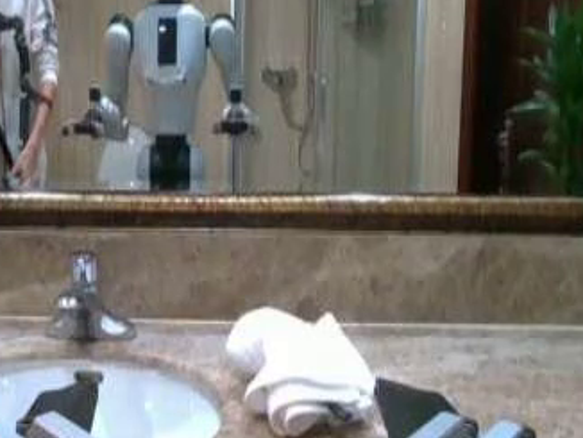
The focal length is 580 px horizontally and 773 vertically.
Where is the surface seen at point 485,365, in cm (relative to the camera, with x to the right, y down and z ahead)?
(26.5, 15.3, 85.8)

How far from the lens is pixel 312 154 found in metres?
3.17

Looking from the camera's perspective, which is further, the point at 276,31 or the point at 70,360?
the point at 276,31

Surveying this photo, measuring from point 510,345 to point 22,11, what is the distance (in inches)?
68.91

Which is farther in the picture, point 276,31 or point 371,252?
point 276,31

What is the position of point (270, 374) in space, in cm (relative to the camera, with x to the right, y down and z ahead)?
(-2.7, 13.6, 68.2)

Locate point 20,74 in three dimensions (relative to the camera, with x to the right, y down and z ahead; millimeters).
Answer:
(-953, -382, 1917)

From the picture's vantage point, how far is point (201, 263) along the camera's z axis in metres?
0.97

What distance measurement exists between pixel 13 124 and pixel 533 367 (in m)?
1.72

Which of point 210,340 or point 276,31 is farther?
point 276,31

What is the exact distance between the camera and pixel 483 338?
95.0 centimetres

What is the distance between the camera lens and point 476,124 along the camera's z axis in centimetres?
205.6

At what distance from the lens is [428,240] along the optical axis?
0.99 m

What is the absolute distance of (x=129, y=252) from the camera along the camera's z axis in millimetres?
961

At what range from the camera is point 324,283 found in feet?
3.23

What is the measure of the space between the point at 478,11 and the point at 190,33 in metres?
0.98

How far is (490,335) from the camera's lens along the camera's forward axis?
971mm

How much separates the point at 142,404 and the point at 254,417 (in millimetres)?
196

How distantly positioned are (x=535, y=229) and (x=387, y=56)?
7.191ft

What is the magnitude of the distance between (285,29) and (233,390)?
250.6 centimetres

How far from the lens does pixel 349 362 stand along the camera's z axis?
0.71 meters
